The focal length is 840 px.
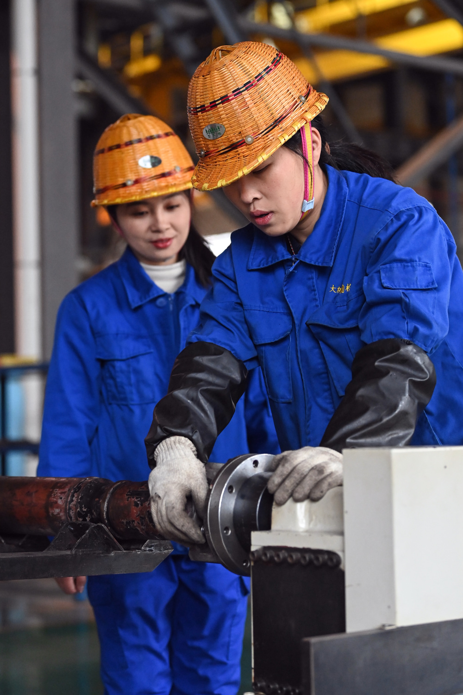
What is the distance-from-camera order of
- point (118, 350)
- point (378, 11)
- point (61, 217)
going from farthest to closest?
1. point (378, 11)
2. point (61, 217)
3. point (118, 350)

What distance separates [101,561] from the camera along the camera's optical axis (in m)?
1.47

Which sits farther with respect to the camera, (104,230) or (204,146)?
(104,230)

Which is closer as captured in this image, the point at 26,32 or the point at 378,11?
the point at 26,32

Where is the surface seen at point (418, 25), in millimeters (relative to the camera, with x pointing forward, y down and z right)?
(11508, -4396, 2560)

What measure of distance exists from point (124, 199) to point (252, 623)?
137cm

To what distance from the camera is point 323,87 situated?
673cm

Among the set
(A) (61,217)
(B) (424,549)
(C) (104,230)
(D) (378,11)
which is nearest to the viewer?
(B) (424,549)

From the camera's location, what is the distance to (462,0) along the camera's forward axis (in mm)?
6930

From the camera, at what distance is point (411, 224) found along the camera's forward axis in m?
1.49

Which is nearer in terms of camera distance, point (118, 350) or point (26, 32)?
point (118, 350)

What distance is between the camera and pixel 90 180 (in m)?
12.1

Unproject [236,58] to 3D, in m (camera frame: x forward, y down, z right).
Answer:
(1.53, -0.52, 0.01)

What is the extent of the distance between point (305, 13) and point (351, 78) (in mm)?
1738

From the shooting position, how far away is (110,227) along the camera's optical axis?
13.6 metres

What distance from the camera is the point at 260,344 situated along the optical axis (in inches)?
67.2

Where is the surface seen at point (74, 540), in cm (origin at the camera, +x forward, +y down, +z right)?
(152, 35, -28)

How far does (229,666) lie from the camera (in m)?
2.19

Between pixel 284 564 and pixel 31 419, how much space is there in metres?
4.14

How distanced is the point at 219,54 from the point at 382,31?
442 inches

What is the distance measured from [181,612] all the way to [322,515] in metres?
1.18

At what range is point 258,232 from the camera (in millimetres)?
1784

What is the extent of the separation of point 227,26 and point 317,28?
6.21 m
